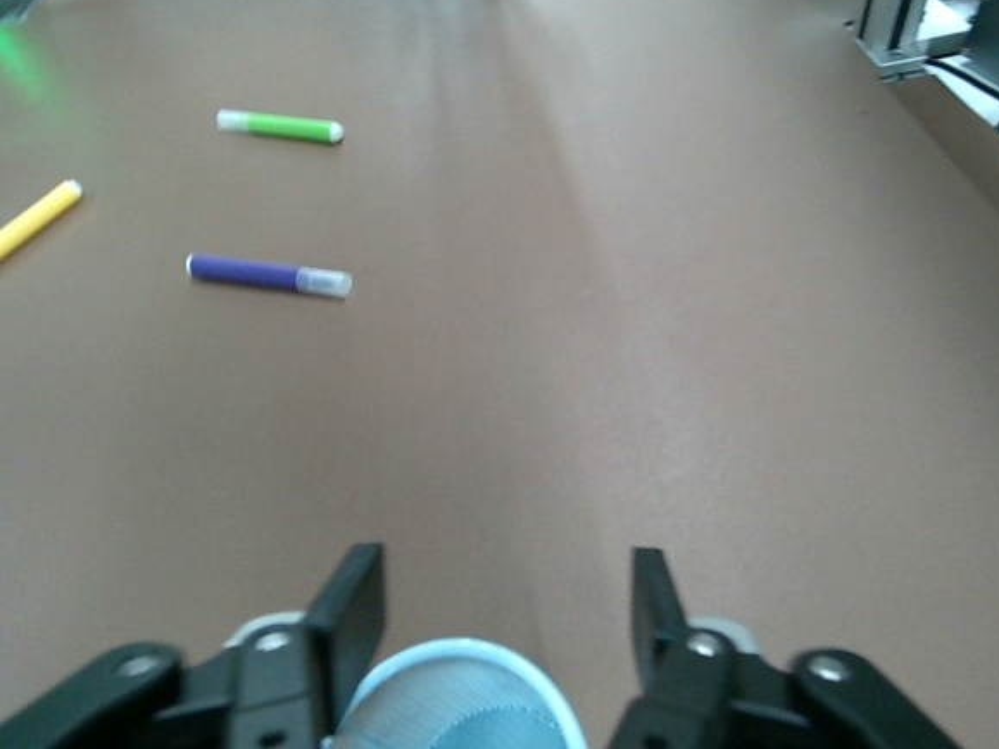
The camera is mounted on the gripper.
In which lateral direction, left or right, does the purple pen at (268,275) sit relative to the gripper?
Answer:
left
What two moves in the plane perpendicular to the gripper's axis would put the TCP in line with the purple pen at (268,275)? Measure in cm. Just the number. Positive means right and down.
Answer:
(-19, -7)
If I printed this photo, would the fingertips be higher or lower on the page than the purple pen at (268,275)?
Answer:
lower
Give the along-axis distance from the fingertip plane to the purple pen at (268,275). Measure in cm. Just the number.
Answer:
32
